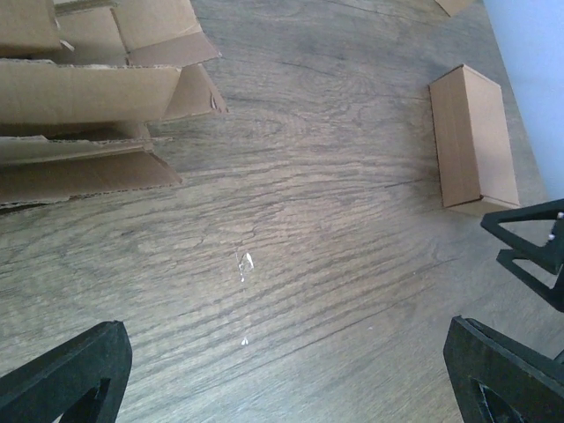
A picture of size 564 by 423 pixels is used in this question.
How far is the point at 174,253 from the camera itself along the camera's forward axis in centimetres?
25.1

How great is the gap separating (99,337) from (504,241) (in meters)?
0.335

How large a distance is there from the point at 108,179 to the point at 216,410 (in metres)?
0.174

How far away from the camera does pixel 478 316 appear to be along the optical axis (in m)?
0.432

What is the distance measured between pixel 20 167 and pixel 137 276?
0.094m

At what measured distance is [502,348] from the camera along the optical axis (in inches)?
2.82

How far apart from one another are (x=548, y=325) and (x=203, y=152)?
57.5 centimetres

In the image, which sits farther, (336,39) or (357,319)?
(336,39)

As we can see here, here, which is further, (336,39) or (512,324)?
(512,324)

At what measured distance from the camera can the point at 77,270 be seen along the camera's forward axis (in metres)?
0.216

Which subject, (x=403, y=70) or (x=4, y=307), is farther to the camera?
(x=403, y=70)

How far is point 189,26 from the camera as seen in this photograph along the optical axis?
260 millimetres

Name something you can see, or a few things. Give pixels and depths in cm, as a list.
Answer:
- paper box (471, 137): 42.1 cm

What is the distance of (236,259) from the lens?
0.904ft

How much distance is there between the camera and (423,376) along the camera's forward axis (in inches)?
14.12

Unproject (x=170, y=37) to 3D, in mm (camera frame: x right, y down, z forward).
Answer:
(-86, -132, 255)

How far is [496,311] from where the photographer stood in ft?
1.497

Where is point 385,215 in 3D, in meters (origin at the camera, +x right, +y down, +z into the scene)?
(0.110, 0.001, 0.379)
